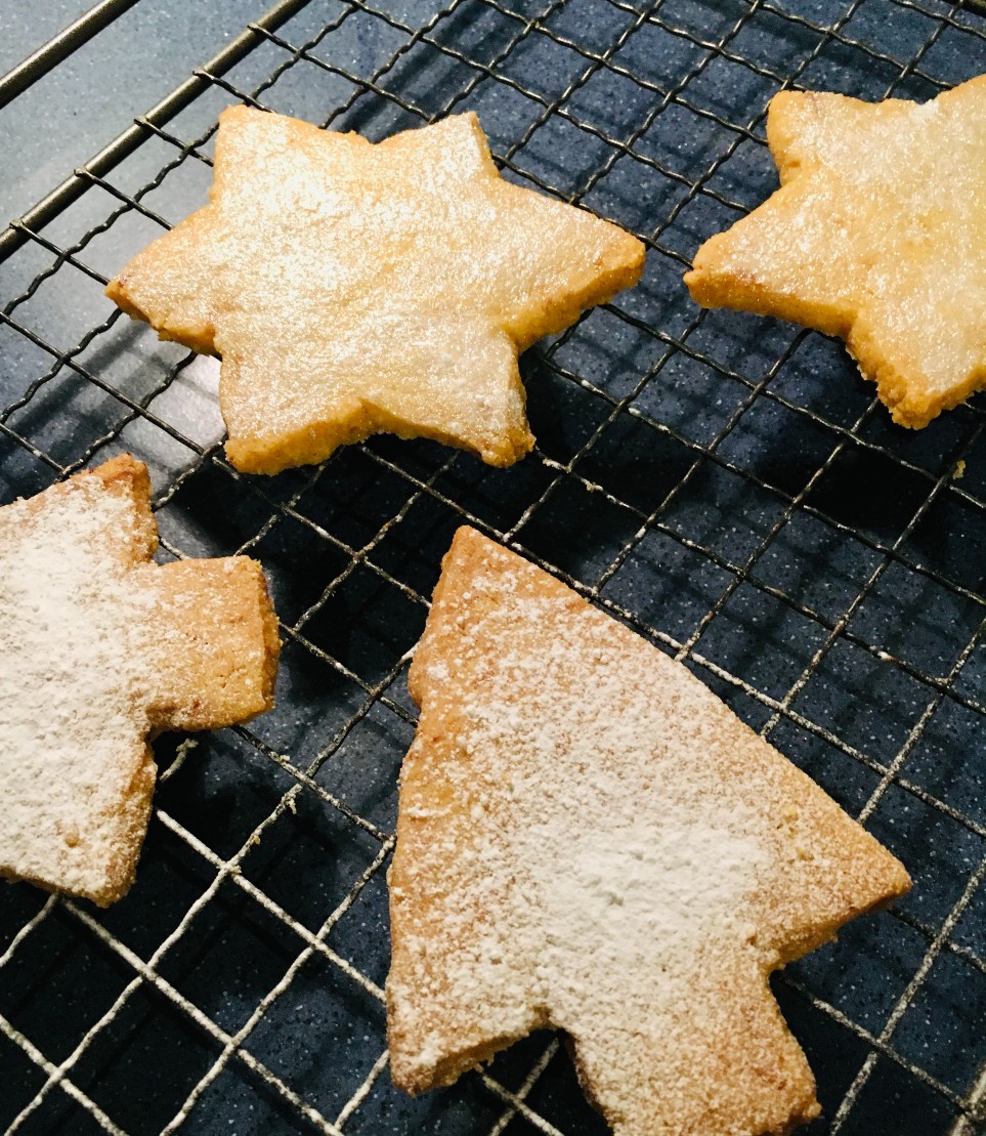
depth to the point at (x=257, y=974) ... 23.4 cm
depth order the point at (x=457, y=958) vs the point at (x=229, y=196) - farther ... the point at (x=229, y=196)
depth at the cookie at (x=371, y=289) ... 24.9 cm
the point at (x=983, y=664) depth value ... 24.8 cm
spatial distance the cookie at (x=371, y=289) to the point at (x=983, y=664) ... 10.5 cm
